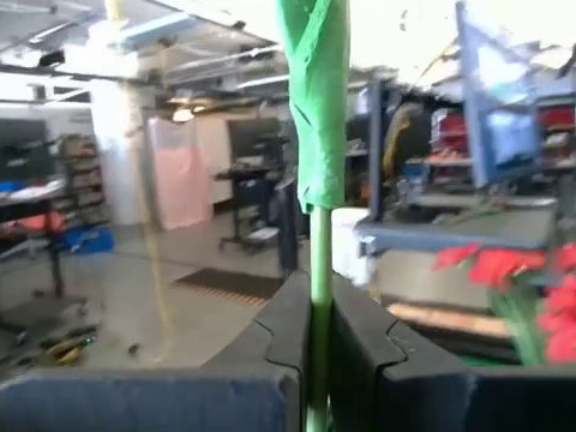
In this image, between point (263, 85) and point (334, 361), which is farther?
point (263, 85)

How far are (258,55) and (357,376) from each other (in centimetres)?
588.1

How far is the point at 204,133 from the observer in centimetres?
566.7

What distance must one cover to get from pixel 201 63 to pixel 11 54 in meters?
2.460

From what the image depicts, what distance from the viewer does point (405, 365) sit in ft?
0.190

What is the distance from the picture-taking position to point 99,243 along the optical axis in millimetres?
4839

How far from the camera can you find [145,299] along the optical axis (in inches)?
130.89

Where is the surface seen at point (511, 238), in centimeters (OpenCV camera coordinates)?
(51.5, 5.1, 90.3)

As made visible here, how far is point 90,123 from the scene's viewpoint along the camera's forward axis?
18.191 ft

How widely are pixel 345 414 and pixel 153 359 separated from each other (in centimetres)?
259.8

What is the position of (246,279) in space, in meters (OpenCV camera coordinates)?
(-0.397, 0.599, 3.681)

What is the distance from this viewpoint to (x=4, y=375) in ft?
7.334

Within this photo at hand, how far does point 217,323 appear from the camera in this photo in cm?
281.4

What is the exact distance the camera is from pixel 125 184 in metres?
5.711

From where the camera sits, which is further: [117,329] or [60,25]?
[60,25]

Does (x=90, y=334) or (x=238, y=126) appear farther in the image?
(x=238, y=126)

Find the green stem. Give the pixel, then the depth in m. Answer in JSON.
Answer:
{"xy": [319, 276], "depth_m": 0.090}

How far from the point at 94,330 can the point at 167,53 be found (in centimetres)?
416.2
